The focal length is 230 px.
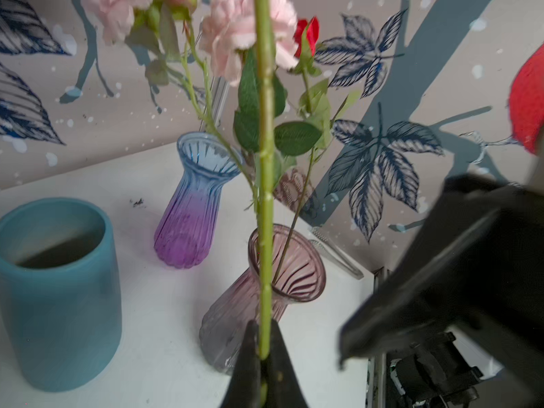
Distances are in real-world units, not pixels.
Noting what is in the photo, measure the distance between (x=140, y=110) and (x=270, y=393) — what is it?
644 millimetres

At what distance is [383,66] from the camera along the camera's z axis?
53.0 cm

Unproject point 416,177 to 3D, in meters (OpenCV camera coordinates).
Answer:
(0.362, -0.062, 0.596)

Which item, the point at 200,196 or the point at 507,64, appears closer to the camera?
the point at 200,196

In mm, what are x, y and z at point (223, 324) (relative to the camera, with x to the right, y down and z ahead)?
(-68, 155, 315)

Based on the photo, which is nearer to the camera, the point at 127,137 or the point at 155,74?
the point at 155,74

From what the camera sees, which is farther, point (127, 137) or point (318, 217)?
point (318, 217)

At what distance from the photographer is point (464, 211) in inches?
3.87

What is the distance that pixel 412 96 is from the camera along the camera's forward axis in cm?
53.0

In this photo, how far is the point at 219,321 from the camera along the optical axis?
31.9 cm

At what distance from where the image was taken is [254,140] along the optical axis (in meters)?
0.183

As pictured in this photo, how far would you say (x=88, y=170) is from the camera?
0.480 meters

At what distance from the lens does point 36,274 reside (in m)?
0.143

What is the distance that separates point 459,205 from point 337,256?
579mm

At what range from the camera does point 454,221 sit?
0.097 metres

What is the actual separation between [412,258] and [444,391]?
451mm

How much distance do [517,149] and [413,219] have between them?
0.239 meters

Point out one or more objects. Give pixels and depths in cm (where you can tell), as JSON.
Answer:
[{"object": "red rose", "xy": [305, 33]}, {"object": "blue-purple vase", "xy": [190, 218], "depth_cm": 36.5}, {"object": "smoky pink vase", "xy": [288, 269], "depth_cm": 30.4}]
